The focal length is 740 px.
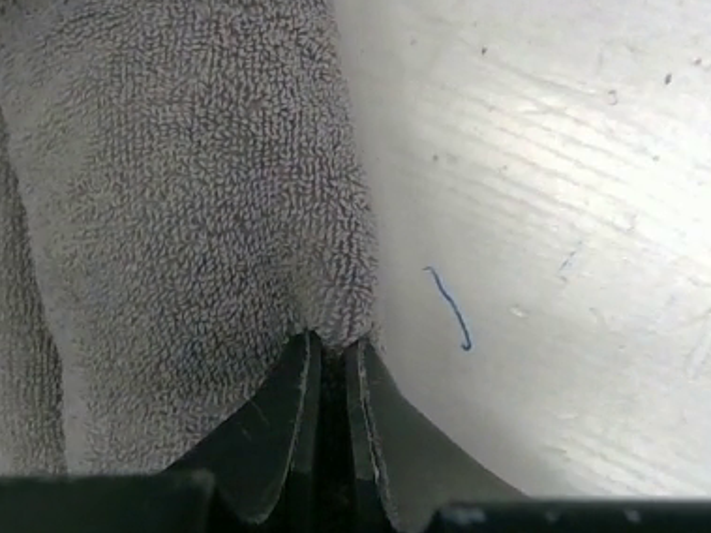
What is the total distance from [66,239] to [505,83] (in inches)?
4.47

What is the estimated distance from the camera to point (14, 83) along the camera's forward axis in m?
0.163

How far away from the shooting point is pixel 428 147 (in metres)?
0.193

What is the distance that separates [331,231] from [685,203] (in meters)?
0.097

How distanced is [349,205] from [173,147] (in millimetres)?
37

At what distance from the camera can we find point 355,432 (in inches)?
3.74

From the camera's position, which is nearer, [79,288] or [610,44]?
[79,288]

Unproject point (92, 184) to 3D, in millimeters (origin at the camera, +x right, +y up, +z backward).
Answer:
(-53, 17, -148)

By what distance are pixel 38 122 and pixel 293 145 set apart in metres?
0.059

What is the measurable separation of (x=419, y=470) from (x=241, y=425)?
27mm

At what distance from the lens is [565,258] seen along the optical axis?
0.187 meters

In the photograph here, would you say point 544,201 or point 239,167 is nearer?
point 239,167

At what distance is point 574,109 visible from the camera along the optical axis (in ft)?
0.614

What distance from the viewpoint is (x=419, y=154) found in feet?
0.635

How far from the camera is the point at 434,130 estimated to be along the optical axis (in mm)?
193

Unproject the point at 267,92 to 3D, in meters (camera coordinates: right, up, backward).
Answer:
(-0.017, 0.034, -0.145)

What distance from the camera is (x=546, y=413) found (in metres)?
0.188

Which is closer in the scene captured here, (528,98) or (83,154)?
(83,154)

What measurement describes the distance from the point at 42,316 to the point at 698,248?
15.8cm

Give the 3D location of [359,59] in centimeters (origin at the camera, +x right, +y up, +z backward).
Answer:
(0.1, 5.5, -19.6)

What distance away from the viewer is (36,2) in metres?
0.163
